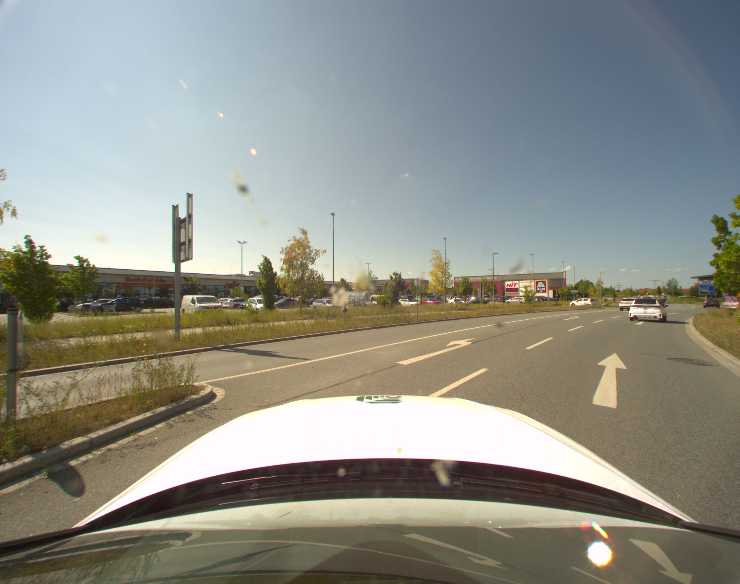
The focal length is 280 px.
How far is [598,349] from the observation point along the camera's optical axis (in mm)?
7675

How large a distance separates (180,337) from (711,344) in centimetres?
1619

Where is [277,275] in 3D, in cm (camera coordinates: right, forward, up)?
(-860, 2423, 132)

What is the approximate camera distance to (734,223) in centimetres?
1148

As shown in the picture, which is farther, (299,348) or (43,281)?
(43,281)

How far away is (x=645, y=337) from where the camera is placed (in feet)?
32.6

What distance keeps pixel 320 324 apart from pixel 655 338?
1268cm

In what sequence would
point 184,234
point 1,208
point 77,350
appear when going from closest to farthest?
point 77,350
point 184,234
point 1,208

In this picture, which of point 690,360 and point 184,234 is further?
point 184,234

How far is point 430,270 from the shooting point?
3305 cm

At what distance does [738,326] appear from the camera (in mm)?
10052

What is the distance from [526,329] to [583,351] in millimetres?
4971

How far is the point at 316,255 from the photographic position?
2061 centimetres

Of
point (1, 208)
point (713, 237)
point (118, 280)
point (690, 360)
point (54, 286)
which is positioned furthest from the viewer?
point (118, 280)

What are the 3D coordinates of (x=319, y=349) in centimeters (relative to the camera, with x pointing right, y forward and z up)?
(-160, 795, -168)

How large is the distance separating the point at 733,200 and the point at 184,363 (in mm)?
19750

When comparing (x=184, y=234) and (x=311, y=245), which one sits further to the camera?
(x=311, y=245)

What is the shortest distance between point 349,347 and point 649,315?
64.2ft

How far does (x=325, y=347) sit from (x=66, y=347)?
23.6 feet

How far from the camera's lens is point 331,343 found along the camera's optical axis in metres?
8.99

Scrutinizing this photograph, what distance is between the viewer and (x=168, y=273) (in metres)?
50.3

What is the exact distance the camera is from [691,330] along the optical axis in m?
12.1

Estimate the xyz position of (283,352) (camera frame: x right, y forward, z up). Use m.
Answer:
(-2.50, 7.54, -1.67)
